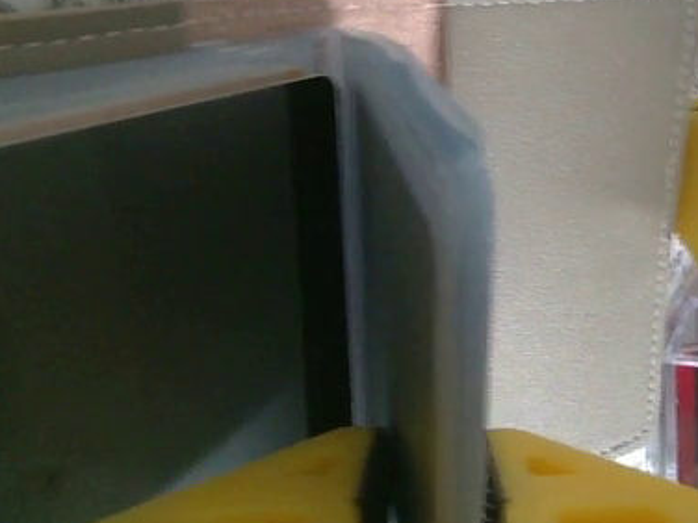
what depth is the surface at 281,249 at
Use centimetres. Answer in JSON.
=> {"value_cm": 9.7}
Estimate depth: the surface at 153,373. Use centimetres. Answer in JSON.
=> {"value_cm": 9.2}
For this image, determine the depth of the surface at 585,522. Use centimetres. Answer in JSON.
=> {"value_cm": 6.9}
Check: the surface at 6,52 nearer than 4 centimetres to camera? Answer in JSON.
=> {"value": false}
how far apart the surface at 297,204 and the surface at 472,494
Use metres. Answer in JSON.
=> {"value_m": 0.043}
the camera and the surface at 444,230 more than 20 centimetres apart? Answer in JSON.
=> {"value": false}
